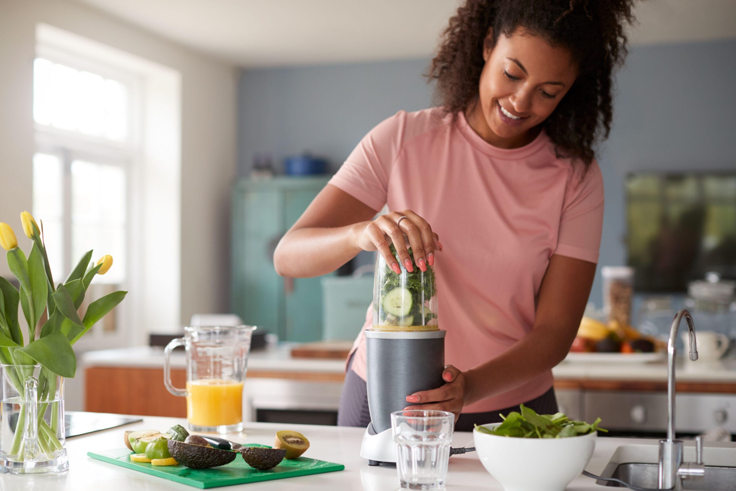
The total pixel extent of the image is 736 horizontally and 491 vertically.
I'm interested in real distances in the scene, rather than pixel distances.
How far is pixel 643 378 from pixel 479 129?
119cm

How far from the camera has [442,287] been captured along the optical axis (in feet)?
4.28

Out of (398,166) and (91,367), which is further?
(91,367)

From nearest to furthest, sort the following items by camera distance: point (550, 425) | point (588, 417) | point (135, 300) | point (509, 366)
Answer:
point (550, 425) < point (509, 366) < point (588, 417) < point (135, 300)

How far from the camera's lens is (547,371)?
1.35m

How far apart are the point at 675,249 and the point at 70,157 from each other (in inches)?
169

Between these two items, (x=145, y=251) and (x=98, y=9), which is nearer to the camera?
(x=98, y=9)

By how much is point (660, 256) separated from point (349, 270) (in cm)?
232

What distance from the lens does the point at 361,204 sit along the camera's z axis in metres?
1.36

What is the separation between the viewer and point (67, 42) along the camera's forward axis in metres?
4.58

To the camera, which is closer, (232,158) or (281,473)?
(281,473)

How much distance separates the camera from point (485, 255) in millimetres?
1298

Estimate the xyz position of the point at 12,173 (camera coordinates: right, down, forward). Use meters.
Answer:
(-1.94, -0.39, 3.99)

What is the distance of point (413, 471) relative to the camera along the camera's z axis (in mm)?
871

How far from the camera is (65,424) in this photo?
124cm

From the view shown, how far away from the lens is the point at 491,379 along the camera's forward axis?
3.71ft

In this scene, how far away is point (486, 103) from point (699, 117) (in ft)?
15.2

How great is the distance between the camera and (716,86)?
5301mm

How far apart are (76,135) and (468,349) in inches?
165

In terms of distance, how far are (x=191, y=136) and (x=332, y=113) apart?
3.74 feet

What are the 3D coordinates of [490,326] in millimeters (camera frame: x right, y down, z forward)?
(217, 144, 1298)

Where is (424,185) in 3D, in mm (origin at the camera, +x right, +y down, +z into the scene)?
(104, -111, 1348)

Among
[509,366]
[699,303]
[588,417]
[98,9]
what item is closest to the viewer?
[509,366]
